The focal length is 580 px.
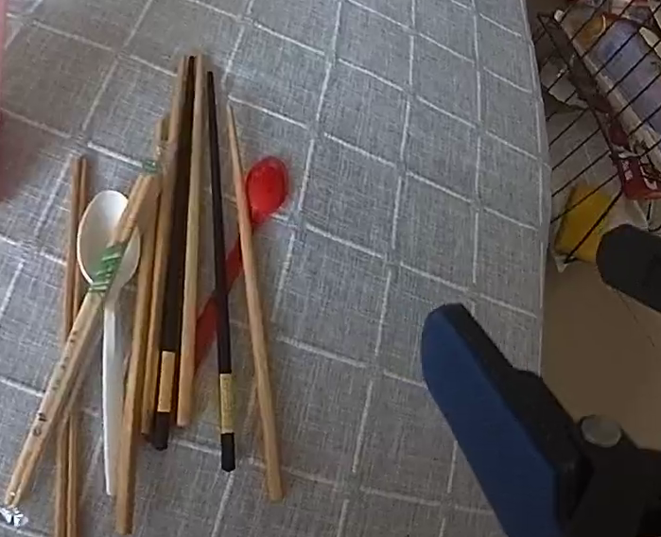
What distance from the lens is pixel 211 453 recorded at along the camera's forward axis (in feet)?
0.962

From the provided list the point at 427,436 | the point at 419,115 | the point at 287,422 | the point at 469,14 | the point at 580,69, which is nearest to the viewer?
the point at 287,422

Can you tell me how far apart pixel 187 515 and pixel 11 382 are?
11.2 cm

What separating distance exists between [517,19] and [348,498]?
0.487m

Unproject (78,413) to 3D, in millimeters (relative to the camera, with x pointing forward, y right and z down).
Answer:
(266, -121, 77)

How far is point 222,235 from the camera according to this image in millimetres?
327

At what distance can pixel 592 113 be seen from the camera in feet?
2.099

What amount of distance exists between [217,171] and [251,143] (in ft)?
0.115

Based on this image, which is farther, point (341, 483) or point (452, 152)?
point (452, 152)

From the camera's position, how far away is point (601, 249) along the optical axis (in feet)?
0.551

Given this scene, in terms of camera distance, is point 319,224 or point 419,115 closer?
point 319,224

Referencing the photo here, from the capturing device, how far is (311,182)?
0.373 metres

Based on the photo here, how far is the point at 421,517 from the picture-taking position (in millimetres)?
335

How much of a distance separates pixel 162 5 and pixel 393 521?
375 millimetres

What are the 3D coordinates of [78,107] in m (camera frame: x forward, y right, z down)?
(0.314, -0.150, -0.095)

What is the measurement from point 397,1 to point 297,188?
0.763ft

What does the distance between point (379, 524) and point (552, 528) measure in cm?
26.9

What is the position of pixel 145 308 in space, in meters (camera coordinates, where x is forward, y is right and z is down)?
(0.291, -0.095, 0.022)

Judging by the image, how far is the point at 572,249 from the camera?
2.327 feet

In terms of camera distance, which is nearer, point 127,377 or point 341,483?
point 127,377

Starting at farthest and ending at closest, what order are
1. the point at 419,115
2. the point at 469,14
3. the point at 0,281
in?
the point at 469,14, the point at 419,115, the point at 0,281

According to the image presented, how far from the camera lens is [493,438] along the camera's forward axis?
0.312ft

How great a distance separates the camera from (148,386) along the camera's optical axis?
282 millimetres
